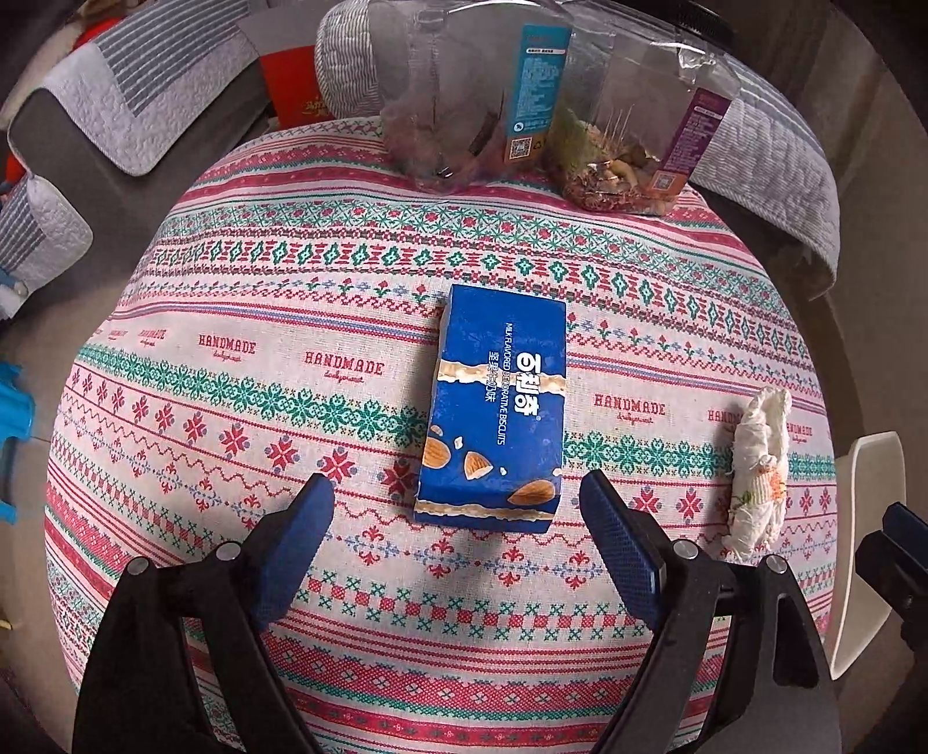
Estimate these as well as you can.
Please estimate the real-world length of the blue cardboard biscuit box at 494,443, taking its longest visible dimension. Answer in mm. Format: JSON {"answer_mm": 104}
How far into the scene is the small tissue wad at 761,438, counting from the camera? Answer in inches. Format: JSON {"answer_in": 5.1}
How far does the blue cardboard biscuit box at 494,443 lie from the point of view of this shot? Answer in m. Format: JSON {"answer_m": 0.134}
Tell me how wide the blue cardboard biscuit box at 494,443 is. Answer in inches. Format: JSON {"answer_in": 2.1}
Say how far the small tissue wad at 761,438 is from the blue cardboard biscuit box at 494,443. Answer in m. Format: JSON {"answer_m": 0.139}
